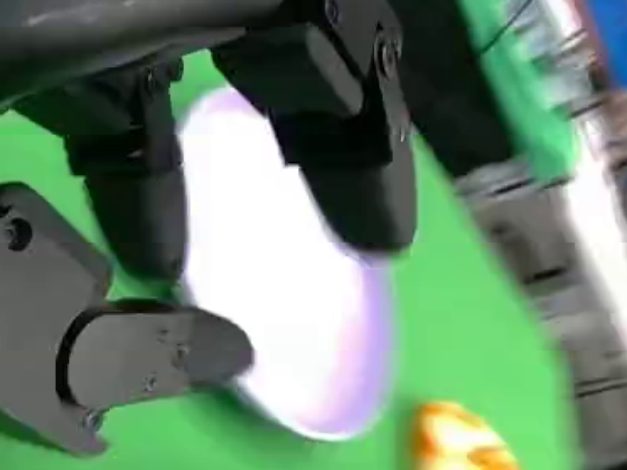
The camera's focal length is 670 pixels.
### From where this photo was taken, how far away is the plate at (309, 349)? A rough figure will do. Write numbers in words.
Three hundred eighty-four millimetres

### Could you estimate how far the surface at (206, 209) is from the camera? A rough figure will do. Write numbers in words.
Three hundred forty-one millimetres

